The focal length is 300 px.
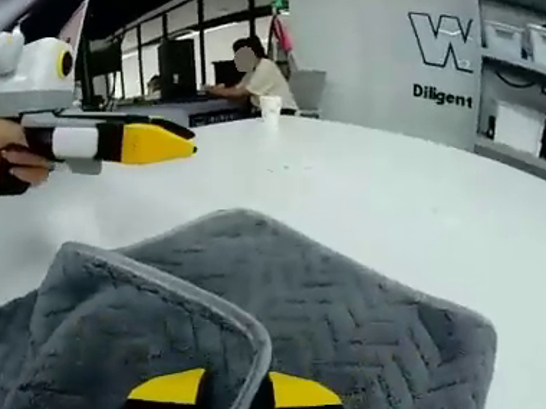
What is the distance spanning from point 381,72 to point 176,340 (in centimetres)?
271.5

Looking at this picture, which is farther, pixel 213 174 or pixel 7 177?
pixel 213 174

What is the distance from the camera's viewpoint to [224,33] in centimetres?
387.7

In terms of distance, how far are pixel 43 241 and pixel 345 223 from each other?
0.314 m

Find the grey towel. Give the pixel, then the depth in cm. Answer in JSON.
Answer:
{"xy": [355, 322], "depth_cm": 15.4}

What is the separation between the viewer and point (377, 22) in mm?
2145

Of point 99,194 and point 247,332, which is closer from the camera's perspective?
point 247,332

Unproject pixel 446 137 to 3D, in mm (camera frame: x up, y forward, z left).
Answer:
(583, 2193, -1450)

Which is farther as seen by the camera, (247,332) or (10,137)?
(10,137)

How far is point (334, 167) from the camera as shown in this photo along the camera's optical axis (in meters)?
0.487

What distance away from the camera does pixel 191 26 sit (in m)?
4.195

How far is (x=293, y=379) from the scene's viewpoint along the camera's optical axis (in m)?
0.097

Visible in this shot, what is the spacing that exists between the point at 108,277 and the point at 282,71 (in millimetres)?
2755

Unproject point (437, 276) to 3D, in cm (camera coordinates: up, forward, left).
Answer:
(-5.4, 21.8, -13.6)

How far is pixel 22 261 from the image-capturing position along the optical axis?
0.694 feet

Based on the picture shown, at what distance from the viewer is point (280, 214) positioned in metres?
0.313

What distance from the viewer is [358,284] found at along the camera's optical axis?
0.179 m

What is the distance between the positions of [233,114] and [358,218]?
7.535 ft
